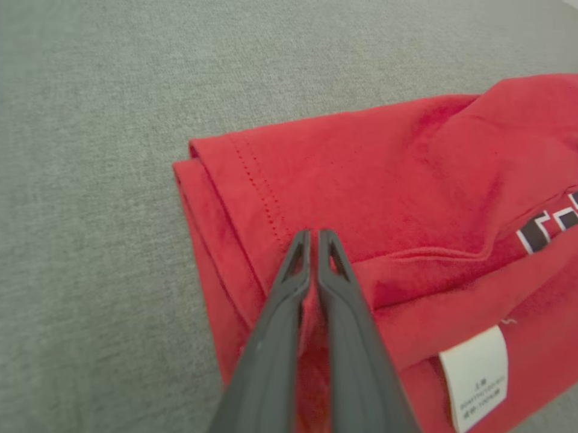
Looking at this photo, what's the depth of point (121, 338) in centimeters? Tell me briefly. About 8.9 cm.
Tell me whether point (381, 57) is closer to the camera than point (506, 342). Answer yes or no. No
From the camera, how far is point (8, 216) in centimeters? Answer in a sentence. I'd say 9.8 cm.
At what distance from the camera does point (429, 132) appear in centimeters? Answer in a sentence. I'd say 13.8 cm.
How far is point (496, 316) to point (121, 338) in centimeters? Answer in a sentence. It's about 12.1 cm.
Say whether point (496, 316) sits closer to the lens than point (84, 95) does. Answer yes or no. Yes
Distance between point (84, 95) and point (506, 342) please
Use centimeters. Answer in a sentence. It comes to 19.5 cm.
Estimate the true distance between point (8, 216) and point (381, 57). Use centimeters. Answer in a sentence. The distance is about 19.2 cm.
